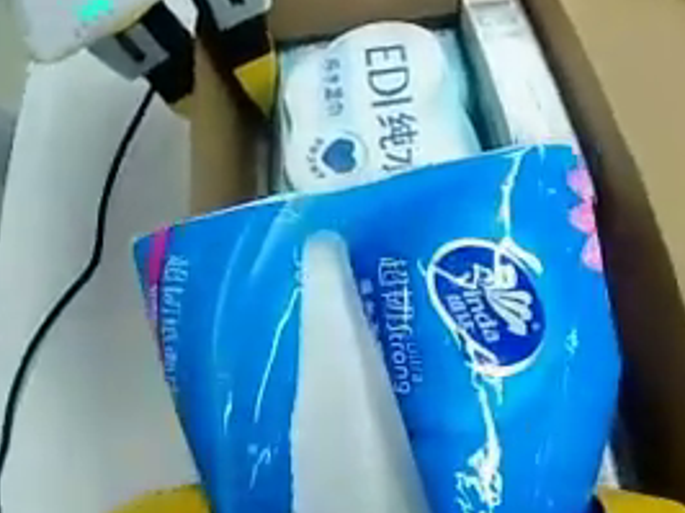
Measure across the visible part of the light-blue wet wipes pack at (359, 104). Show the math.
Actual size ≈ 8.4 cm
Edge pixels: (278, 125), (465, 78)
Size in pixels = sqrt((465 - 278)^2 + (125 - 78)^2) = 193 px
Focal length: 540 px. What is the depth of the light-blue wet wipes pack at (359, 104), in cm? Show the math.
Depth = focal length * actual size / size in pixels = 540 * 8.4 / 193 = 23.5 cm
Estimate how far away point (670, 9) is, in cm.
24.0
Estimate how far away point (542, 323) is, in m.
0.081
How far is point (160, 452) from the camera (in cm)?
22.6
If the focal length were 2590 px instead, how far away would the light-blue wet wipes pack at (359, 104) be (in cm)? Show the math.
Depth = focal length * actual size / size in pixels = 2590 * 8.4 / 193 = 112.7 cm
